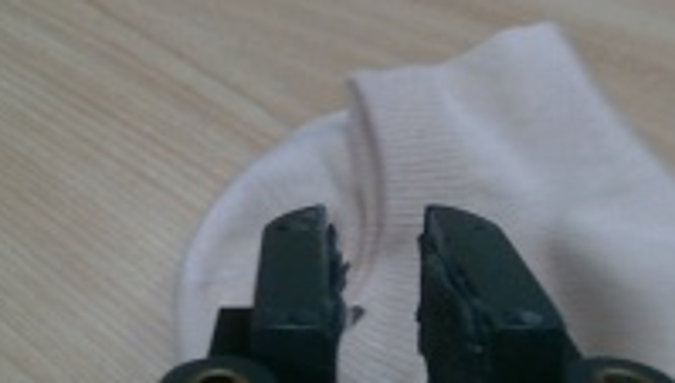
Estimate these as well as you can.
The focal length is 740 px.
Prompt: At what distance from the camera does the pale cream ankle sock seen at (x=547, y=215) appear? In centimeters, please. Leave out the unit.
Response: 13.4

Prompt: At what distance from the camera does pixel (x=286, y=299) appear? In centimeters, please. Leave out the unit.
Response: 7.9

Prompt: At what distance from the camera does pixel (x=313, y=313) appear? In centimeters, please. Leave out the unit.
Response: 7.7

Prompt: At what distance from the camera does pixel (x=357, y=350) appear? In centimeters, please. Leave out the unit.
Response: 12.6

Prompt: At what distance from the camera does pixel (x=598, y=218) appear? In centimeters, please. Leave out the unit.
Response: 13.0

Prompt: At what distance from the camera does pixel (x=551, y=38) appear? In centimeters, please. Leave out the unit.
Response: 16.5

